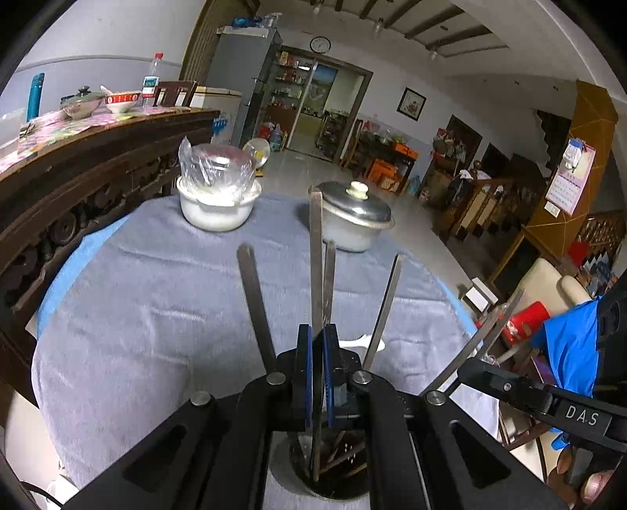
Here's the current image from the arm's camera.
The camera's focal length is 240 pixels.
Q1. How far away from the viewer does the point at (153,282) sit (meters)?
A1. Approximately 0.311 m

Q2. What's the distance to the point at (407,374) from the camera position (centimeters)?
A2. Approximately 33.5 cm

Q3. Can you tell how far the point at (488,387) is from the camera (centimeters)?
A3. Approximately 10.7 cm

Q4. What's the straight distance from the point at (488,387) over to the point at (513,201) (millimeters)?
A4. Approximately 3866 mm

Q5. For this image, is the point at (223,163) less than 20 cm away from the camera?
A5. Nope

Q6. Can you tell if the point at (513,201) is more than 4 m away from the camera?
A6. Nope

